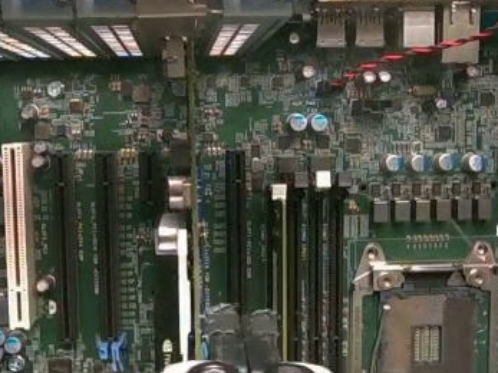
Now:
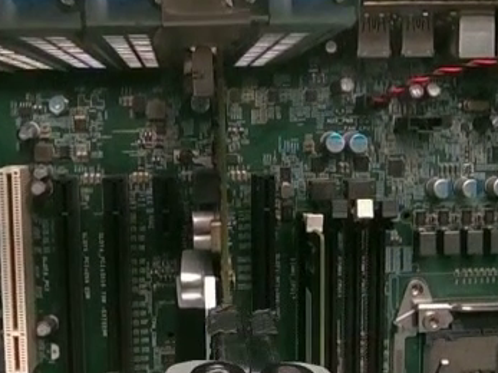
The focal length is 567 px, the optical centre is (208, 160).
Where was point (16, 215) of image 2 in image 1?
[18, 186]
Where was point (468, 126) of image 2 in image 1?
[418, 109]
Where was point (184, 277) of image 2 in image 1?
[161, 232]
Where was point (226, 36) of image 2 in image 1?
[192, 27]
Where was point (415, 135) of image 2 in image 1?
[370, 116]
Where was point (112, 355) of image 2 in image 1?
[103, 310]
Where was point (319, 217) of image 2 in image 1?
[283, 186]
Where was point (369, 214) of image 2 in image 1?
[327, 184]
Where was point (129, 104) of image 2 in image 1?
[118, 88]
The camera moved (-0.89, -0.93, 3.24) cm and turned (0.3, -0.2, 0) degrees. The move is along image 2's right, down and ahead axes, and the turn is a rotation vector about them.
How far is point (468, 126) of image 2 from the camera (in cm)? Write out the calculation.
Same point in image 1: (418, 109)
Lens distortion: small
Corrected for the turn = (418, 109) rotated by (-0.3, 0.2, 0) degrees = (420, 112)
Disparity in x = 420 - 468 = -48 px
Pixels from centre = 420 - 208 = 212 px
Depth = (focal length * move right - pixels from centre * move ahead) / disparity = (567 * (-0.89) - 212 * 3.24) / (-48) = (-504.63 - 686.88) / (-48) = -1191.51 / (-48) = 24.8 cm
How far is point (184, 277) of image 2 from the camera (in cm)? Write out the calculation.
Same point in image 1: (161, 232)
Lens distortion: small
Corrected for the turn = (161, 232) rotated by (-0.3, 0.2, 0) degrees = (163, 235)
Disparity in y = 235 - 277 = -42 px
Pixels from centre = 235 - 160 = 75 px
Depth = (focal length * move down - pixels from centre * move ahead) / disparity = (567 * (-0.93) - 75 * 3.24) / (-42) = (-527.31 - 243) / (-42) = -770.31 / (-42) = 18.3 cm
